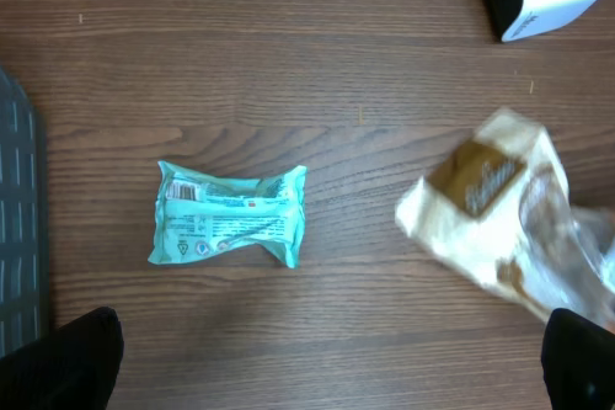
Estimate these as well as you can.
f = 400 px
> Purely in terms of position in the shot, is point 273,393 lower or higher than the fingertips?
In the shot, point 273,393 appears lower than the fingertips.
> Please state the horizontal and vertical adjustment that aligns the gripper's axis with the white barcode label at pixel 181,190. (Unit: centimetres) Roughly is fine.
Move the gripper 12 cm left and 7 cm down.
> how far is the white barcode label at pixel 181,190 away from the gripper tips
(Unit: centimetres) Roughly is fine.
Looks like 26 cm.
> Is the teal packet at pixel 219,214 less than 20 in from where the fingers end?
yes
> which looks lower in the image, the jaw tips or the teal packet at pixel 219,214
In the image, the jaw tips appear lower than the teal packet at pixel 219,214.
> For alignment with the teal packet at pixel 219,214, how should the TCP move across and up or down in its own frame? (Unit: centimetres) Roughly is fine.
To center the teal packet at pixel 219,214 on the tool axis, the gripper moves 9 cm left and 9 cm down.
